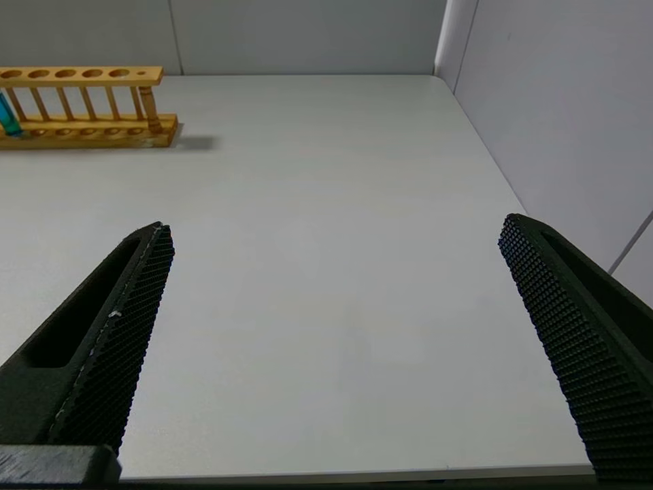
Find a teal tube and give the pixel.
Answer: x=3, y=112
the depth at the point at x=374, y=30 (cm)? Digits only.
Answer: 74.4
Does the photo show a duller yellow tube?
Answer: no
